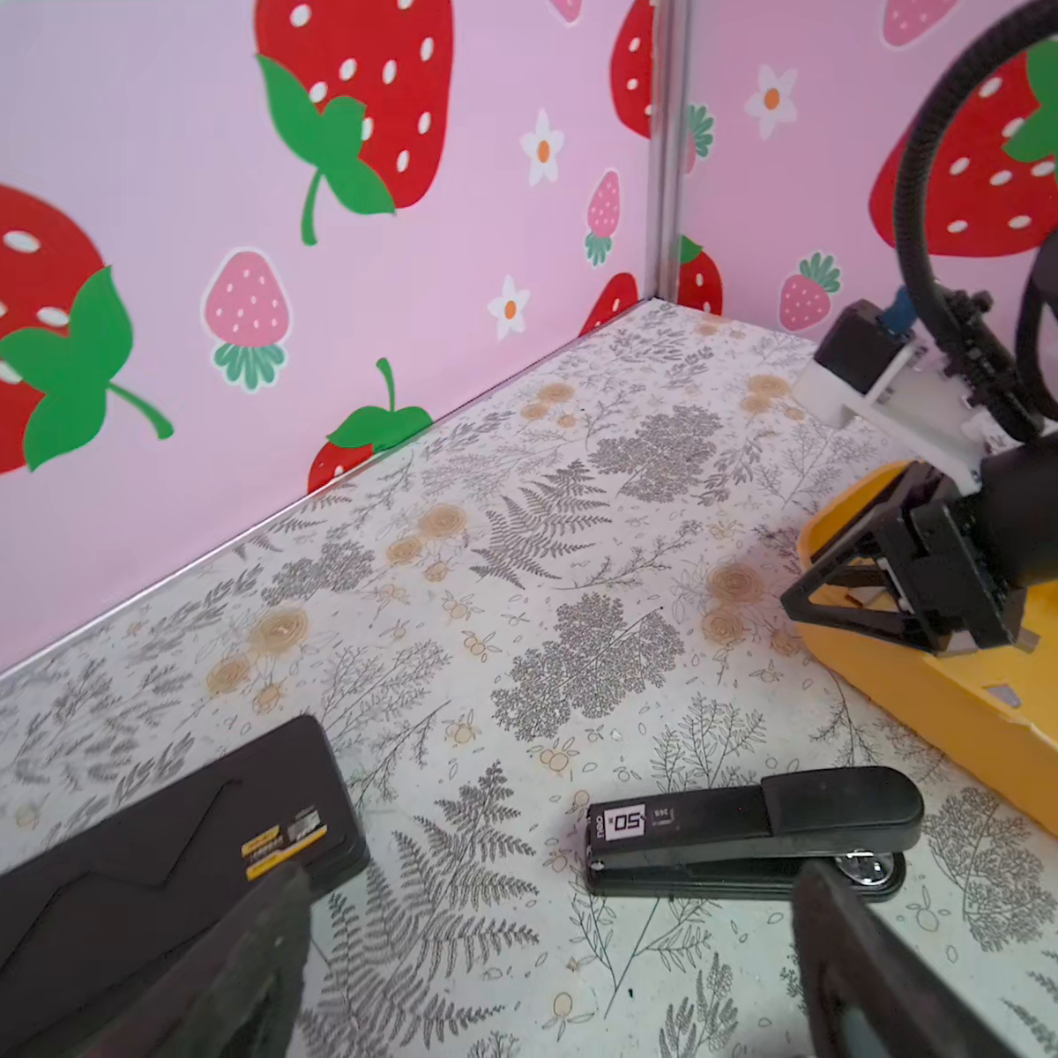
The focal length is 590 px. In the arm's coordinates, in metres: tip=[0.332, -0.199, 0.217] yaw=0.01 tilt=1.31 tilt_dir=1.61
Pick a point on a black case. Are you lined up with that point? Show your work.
Black case: at (30, 960)
Spot straight below the gripper: below the picture
Error right in the picture ≈ -0.254 m
Error up in the picture ≈ 0.050 m
Picture right, in the arm's axes = (cos(yaw), sin(yaw)) = (cos(0.01), sin(0.01)) = (1.000, 0.010)
Picture up, in the arm's axes = (-sin(yaw), cos(yaw)) = (-0.010, 1.000)
Move = error right × picture right + error up × picture up = -0.254 × (1.000, 0.010) + 0.050 × (-0.010, 1.000) = (-0.255, 0.047) m
New position = tip + move = (0.332, -0.199) + (-0.255, 0.047) = (0.077, -0.152) m
Length of the move = √((-0.255)² + 0.047²) = 0.259 m
Lined up (within 0.02 m)? 0.259 ≥ 0.02, so no
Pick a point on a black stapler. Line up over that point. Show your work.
Black stapler: at (730, 843)
Spot straight below the gripper: below the picture
Error right in the picture ≈ 0.060 m
Error up in the picture ≈ 0.078 m
Picture right, in the arm's axes = (cos(yaw), sin(yaw)) = (cos(0.01), sin(0.01)) = (1.000, 0.010)
Picture up, in the arm's axes = (-sin(yaw), cos(yaw)) = (-0.010, 1.000)
Move = error right × picture right + error up × picture up = 0.060 × (1.000, 0.010) + 0.078 × (-0.010, 1.000) = (0.059, 0.079) m
New position = tip + move = (0.332, -0.199) + (0.059, 0.079) = (0.391, -0.120) m
Length of the move = √(0.059² + 0.079²) = 0.099 m
Lined up to begin with (within 0.02 m)? 0.099 ≥ 0.02, so no
